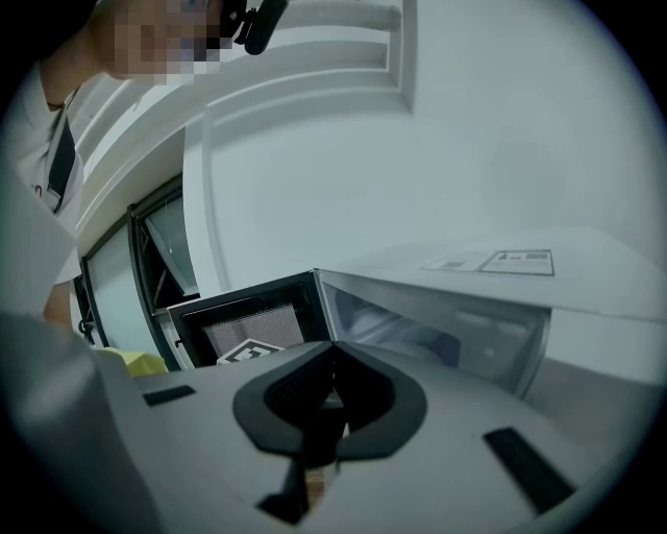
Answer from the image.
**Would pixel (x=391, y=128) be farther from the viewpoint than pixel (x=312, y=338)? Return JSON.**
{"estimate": true}

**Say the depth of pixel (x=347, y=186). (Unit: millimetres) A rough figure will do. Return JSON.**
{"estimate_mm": 533}

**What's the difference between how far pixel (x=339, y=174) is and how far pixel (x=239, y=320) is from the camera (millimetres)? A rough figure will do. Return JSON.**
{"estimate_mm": 230}

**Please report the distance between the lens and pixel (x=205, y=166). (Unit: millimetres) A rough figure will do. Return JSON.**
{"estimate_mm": 475}

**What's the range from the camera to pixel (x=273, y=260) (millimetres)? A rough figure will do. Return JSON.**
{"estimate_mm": 540}

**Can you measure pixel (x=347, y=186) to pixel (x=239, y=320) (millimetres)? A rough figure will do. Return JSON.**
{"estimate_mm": 532}

